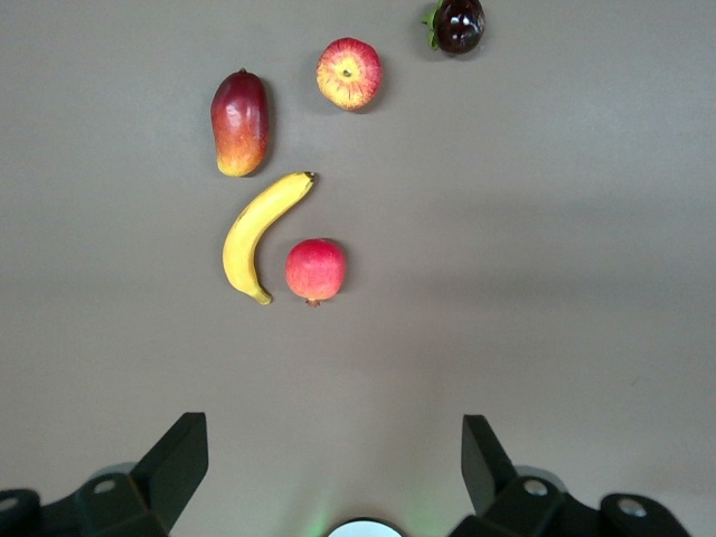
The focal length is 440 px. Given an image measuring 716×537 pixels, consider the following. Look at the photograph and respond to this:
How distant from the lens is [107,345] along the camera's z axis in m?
0.645

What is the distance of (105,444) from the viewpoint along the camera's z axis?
2.270 feet

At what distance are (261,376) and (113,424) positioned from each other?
0.260 m

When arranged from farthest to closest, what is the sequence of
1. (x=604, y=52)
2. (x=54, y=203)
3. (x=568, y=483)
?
1. (x=568, y=483)
2. (x=54, y=203)
3. (x=604, y=52)

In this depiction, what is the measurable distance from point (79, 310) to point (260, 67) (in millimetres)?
434

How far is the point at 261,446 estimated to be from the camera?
0.679m

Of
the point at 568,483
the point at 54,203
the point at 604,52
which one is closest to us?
the point at 604,52

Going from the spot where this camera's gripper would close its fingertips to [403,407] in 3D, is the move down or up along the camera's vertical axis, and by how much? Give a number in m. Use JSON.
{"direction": "down", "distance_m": 0.139}

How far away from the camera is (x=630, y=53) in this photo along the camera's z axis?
51.1 cm

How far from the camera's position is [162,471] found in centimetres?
11.7

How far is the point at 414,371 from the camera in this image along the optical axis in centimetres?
63.2

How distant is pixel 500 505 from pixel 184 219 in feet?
1.892

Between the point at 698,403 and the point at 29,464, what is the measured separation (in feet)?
3.425

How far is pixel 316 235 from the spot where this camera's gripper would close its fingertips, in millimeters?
441

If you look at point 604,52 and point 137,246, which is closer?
point 604,52

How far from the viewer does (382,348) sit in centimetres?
62.5

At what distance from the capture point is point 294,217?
22.95 inches

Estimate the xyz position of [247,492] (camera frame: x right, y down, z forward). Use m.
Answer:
(-0.186, 0.359, 0.703)

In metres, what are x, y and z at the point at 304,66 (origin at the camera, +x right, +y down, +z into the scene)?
(-0.070, -0.256, 0.533)

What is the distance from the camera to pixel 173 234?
59.7 centimetres

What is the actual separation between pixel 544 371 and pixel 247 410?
0.445 m

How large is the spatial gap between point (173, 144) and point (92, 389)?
0.402m

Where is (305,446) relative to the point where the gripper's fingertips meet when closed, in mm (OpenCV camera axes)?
(-76, 209, 510)

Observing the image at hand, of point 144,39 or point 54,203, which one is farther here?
point 54,203

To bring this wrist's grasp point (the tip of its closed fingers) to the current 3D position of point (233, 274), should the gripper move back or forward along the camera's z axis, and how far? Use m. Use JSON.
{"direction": "forward", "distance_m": 0.407}

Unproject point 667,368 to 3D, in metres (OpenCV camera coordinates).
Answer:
(0.435, 0.136, 0.611)

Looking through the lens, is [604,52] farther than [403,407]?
No
